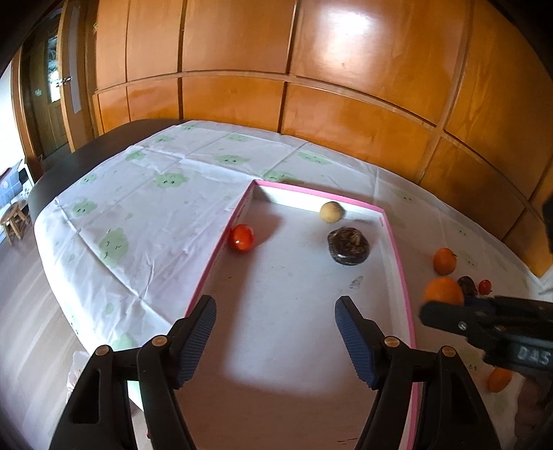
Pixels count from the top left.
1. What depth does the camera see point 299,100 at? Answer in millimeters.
Roughly 437 millimeters
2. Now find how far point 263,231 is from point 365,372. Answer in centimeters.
Roughly 19.8 centimeters
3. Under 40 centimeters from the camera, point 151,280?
Yes
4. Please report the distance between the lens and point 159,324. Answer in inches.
Roughly 6.2 inches
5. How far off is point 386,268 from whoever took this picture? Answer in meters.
Roughly 0.225 meters
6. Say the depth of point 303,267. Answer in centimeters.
Roughly 21.8 centimeters
